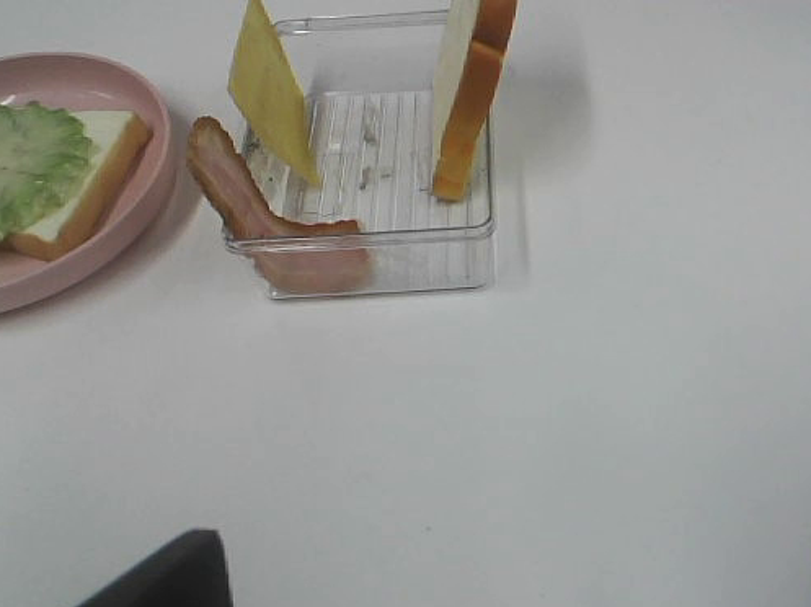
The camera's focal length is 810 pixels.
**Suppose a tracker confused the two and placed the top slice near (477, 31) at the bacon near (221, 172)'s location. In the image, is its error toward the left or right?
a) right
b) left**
b)

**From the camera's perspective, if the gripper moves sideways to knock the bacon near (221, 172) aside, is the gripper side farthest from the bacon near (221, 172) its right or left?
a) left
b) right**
b)

